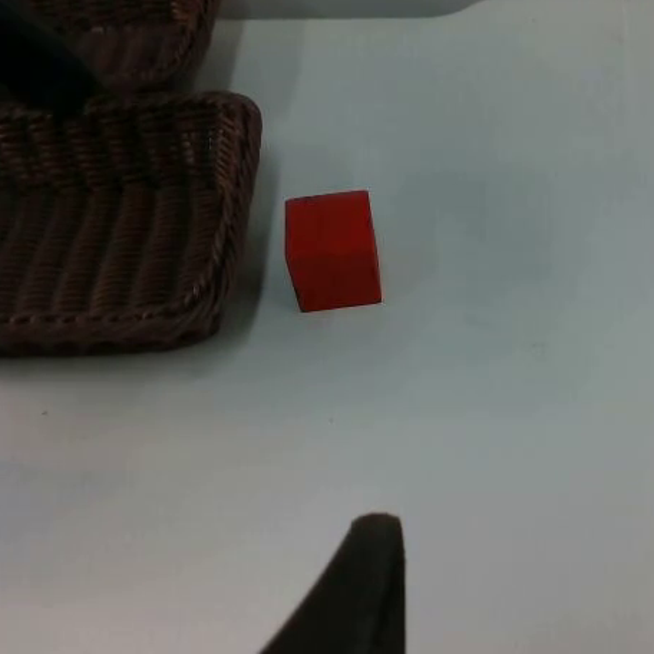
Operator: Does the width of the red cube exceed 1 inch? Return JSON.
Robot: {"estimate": true}
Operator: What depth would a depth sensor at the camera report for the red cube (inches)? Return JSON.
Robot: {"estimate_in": 19.1}
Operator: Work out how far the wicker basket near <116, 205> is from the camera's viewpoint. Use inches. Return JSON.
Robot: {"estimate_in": 22.4}
